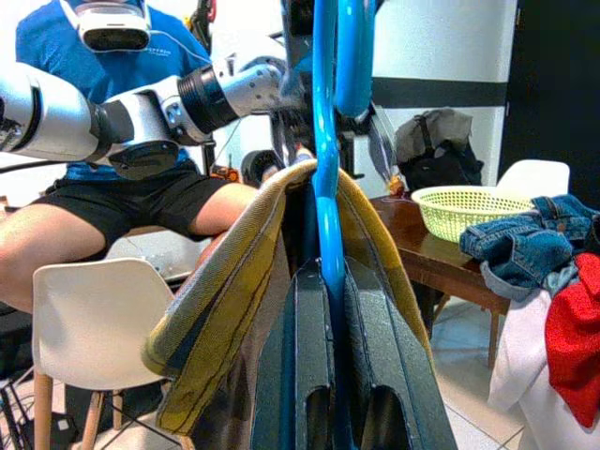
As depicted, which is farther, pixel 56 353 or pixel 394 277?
pixel 56 353

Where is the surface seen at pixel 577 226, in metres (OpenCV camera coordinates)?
(0.455, 0.008, 0.617)

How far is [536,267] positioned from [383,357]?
570 mm

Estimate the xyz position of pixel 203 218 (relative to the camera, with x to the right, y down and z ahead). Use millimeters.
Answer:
(-243, -6, 950)

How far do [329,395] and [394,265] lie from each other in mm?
68

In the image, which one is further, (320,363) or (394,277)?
(394,277)

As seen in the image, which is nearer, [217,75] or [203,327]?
[203,327]

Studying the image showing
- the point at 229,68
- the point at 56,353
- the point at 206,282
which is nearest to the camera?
the point at 206,282

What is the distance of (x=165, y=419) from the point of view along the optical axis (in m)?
0.125

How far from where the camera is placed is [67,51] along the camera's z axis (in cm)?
88.2

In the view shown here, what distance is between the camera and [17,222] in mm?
801

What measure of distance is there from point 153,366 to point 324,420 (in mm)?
73

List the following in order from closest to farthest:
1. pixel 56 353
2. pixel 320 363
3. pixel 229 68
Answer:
pixel 320 363, pixel 229 68, pixel 56 353

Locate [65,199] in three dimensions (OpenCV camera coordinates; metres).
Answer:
(-0.562, -0.053, 0.895)

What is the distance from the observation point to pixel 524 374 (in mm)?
498

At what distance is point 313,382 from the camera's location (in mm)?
64

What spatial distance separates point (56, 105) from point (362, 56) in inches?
11.51

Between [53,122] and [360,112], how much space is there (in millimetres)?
284

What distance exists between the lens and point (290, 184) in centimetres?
11.4

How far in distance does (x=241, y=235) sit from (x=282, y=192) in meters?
0.018

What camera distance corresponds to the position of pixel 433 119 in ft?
4.147

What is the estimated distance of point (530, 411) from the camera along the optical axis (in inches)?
19.67

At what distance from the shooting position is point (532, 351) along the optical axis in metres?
0.500
